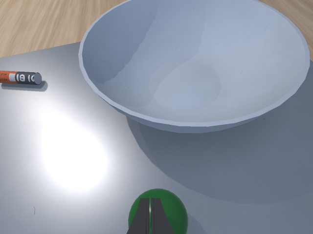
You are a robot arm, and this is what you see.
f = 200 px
[INFO] the battery near (x=20, y=77) / the bowl near (x=193, y=62) distance: 199 mm
[INFO] sensor-to-surface at (x=15, y=38) distance: 305 mm
[INFO] the battery near (x=20, y=77) z distance from camera: 229 mm
[INFO] the surface at (x=268, y=210) compared to the bowl near (x=193, y=62), nearer: the surface at (x=268, y=210)
[INFO] camera range to the surface at (x=240, y=167): 167 mm
